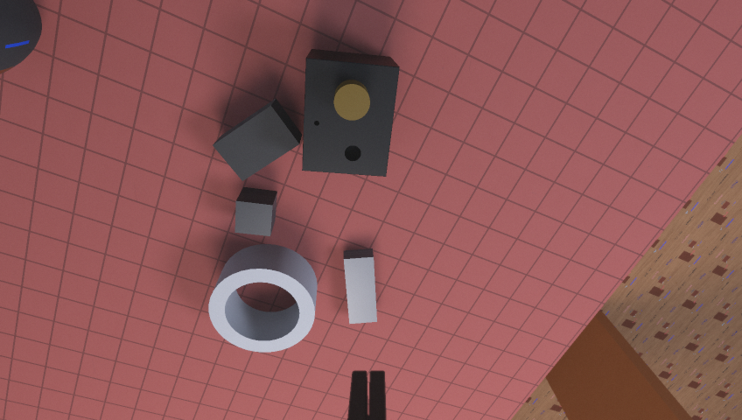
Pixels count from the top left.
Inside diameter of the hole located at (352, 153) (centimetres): 1.4
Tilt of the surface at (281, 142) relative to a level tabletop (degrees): 0
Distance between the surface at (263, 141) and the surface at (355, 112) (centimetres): 10.6
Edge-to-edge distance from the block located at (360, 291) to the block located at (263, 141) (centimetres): 13.1
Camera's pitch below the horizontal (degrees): 64
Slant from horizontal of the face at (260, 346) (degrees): 0
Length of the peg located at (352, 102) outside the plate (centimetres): 2.0
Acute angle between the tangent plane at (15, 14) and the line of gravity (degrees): 6
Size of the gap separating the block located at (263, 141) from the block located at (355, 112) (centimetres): 0.6
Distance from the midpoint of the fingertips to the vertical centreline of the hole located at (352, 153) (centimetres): 0.5
